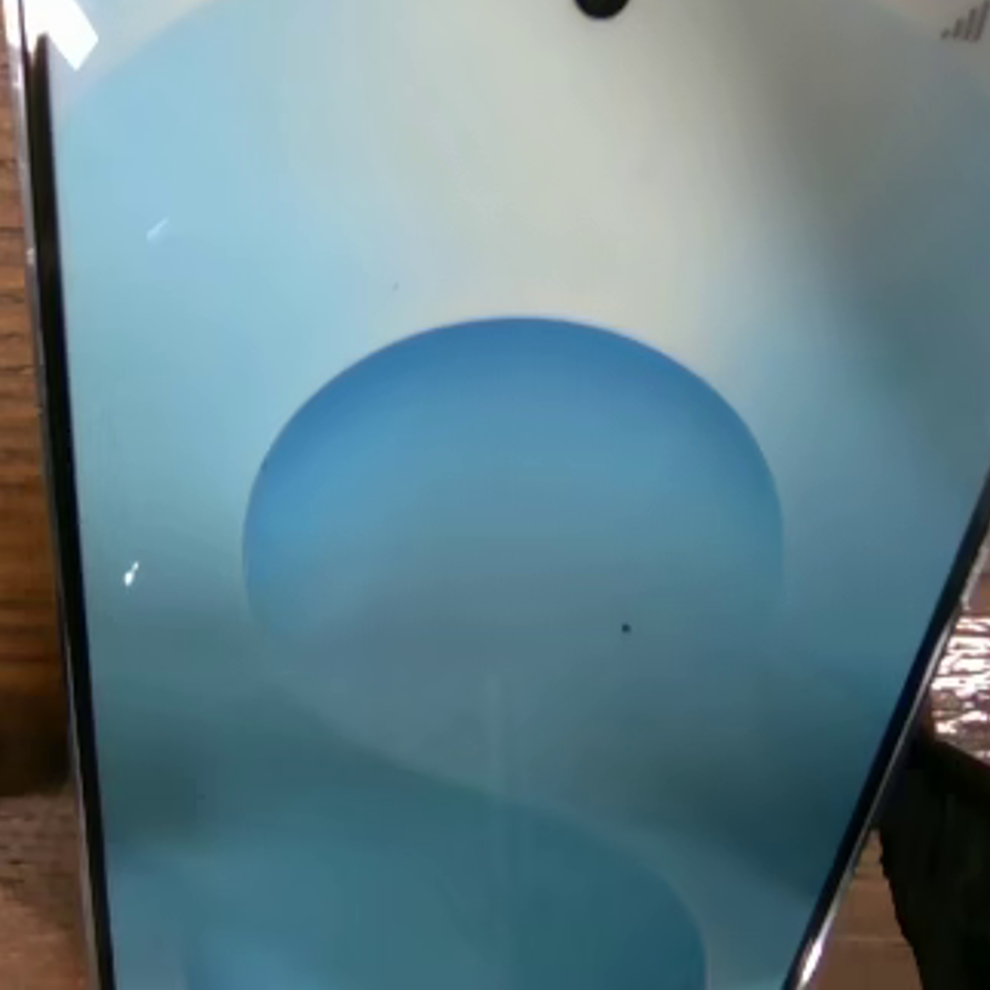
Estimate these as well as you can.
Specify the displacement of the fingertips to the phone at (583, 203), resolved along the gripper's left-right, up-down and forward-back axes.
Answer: Right: 1.2 centimeters, up: 5.8 centimeters, back: 0.6 centimeters
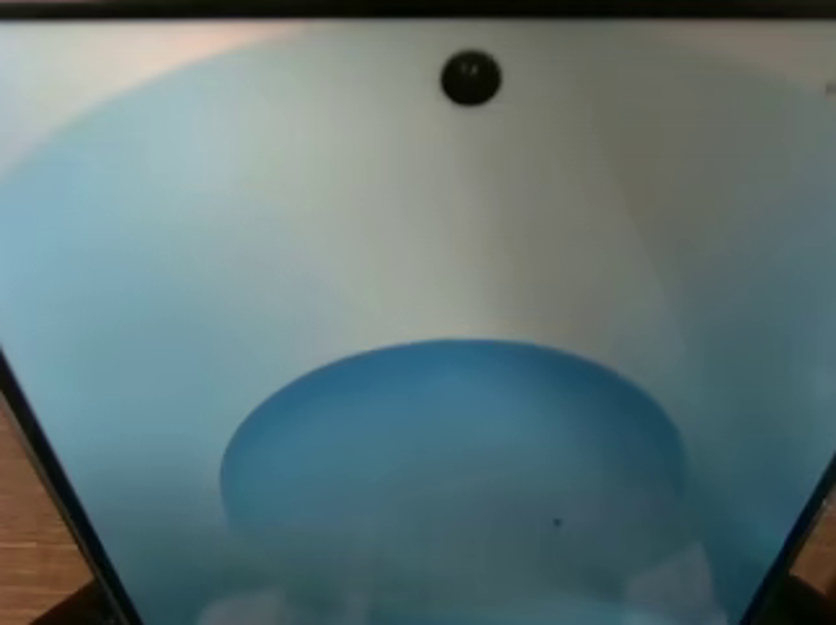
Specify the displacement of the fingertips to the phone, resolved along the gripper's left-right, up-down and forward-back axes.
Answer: Right: 0.1 centimeters, up: 5.1 centimeters, back: 1.4 centimeters
